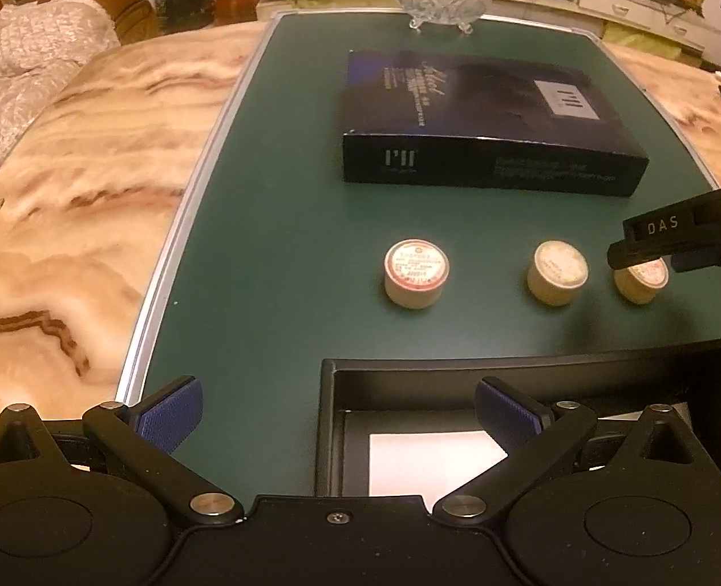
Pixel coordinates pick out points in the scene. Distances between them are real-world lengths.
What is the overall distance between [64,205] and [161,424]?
390 millimetres

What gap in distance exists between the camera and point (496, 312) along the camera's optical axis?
278 mm

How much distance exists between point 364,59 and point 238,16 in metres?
1.655

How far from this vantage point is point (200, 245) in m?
0.311

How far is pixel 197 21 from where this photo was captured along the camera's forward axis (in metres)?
1.605

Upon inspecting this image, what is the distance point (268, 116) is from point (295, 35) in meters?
0.236

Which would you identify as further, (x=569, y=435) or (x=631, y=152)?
(x=631, y=152)

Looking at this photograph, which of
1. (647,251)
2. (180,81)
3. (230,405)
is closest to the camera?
(647,251)

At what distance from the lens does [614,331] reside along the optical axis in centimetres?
26.8

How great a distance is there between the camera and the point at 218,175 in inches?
14.06

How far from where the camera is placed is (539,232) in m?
0.318

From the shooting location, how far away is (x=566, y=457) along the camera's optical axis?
0.074m

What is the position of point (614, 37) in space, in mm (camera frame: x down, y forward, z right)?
(-1274, 1602, 1323)

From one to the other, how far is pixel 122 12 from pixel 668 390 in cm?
160.1

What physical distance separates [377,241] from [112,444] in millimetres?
257

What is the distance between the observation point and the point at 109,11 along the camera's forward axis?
939mm

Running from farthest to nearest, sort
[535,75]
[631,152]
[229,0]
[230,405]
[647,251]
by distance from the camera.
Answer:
[229,0], [535,75], [631,152], [230,405], [647,251]

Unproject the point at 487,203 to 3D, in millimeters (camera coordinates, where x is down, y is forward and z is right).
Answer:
(-73, 337, 106)

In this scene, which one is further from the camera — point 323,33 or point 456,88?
point 323,33

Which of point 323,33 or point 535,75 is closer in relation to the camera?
point 535,75

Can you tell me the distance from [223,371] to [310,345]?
0.187ft

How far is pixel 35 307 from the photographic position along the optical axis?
0.956 feet

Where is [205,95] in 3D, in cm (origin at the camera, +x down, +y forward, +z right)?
(-25.0, 47.3, -19.4)
